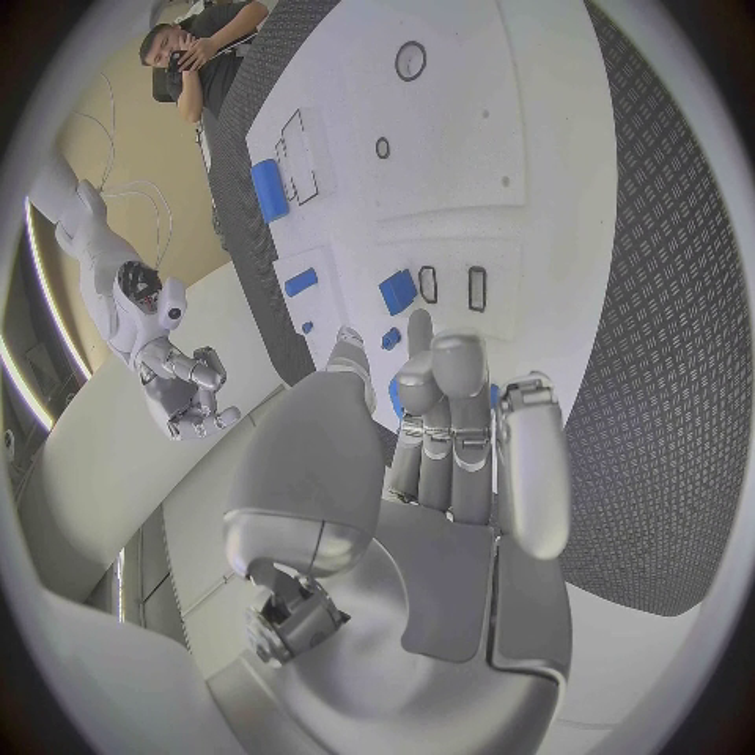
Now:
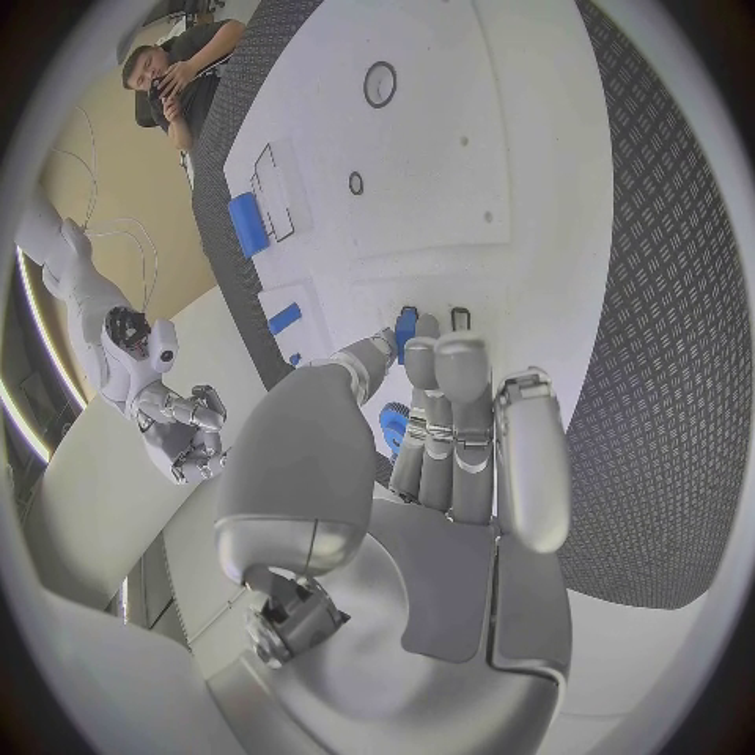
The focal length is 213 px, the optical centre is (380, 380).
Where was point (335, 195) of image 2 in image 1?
[362, 159]
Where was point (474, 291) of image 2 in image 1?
[490, 252]
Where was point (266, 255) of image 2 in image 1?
[285, 222]
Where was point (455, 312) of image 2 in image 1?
[472, 271]
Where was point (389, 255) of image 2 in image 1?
[410, 217]
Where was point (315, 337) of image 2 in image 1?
[329, 303]
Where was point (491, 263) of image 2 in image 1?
[507, 226]
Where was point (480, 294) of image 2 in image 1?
[496, 255]
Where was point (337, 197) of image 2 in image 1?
[363, 161]
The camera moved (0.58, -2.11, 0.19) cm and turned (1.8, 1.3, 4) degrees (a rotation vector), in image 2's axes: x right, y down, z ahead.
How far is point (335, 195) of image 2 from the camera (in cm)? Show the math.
Same point in image 1: (362, 159)
Lens distortion: too large to triangulate
Depth ≈ 12.9 cm
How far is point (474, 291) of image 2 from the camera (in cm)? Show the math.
Same point in image 1: (490, 252)
Lens distortion: too large to triangulate
Depth ≈ 10.6 cm
